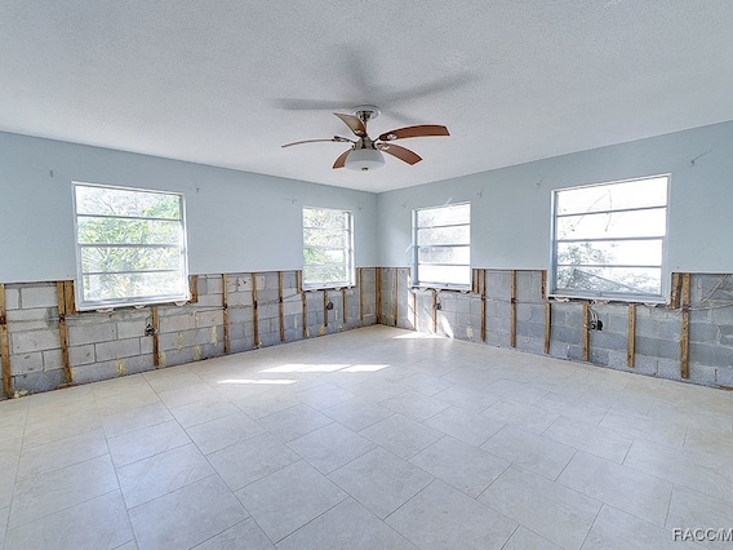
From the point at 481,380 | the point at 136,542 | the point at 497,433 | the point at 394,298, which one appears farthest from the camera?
the point at 394,298

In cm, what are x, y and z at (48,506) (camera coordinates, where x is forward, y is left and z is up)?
(204, 194, -141)

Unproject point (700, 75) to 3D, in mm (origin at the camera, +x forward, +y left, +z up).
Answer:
(2772, -2562, 1535)

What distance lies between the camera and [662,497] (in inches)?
85.7

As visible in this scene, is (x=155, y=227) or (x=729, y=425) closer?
(x=729, y=425)

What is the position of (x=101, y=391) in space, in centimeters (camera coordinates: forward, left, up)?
(385, 304, -134)

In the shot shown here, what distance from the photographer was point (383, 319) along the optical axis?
7.54 m

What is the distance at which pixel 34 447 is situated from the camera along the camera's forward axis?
269 cm

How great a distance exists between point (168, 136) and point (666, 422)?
18.6 ft

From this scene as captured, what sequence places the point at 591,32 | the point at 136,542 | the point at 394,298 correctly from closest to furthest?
the point at 136,542 < the point at 591,32 < the point at 394,298

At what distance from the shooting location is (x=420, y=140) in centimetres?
408

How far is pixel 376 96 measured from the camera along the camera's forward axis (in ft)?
9.61

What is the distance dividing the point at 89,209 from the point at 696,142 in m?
7.08

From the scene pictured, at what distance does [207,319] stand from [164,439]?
98.8 inches

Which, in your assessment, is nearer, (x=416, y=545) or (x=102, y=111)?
(x=416, y=545)

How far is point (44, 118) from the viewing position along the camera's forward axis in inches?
127

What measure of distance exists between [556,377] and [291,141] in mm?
4283

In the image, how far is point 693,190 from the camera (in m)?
4.00

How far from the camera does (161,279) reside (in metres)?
4.79

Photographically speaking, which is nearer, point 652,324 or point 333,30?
point 333,30

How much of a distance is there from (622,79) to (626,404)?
295 centimetres

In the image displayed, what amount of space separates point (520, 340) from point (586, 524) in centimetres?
368

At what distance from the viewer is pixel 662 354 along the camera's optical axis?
426 cm
